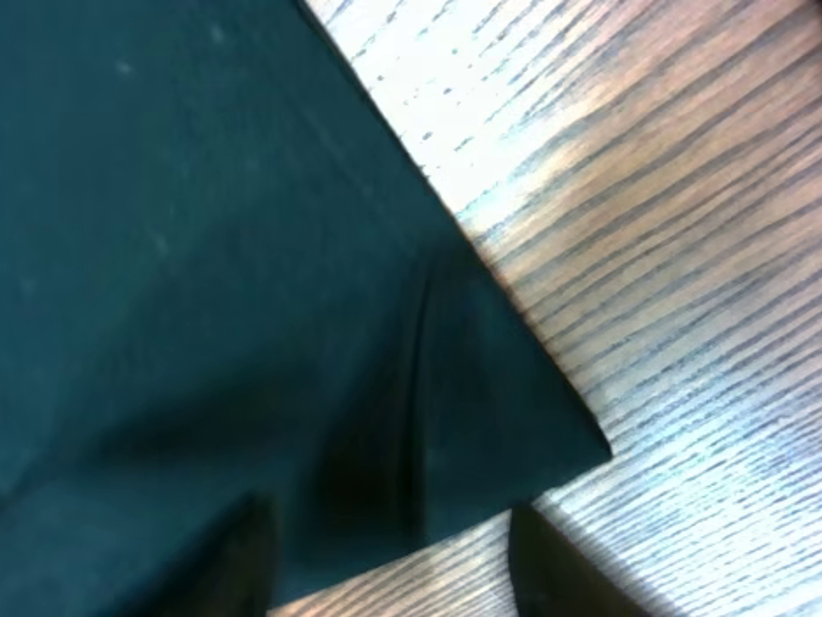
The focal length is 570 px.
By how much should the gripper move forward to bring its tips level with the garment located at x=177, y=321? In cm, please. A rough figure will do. 11 centimetres in the pointing direction.
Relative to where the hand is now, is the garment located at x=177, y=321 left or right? Confirmed: left.
